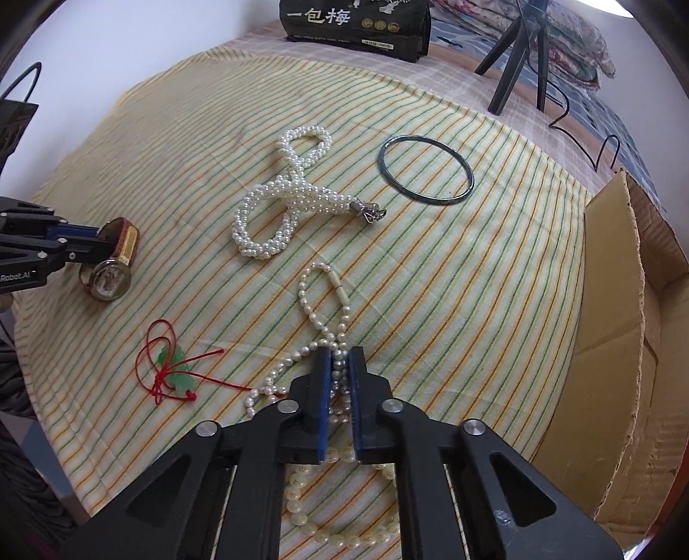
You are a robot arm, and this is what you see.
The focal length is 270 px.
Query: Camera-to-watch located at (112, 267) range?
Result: 12.0 cm
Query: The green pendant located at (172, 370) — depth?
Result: 11.5 cm
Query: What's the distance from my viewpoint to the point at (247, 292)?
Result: 13.2 cm
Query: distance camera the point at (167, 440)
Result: 10.1 cm
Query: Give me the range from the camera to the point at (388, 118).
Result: 18.6 cm
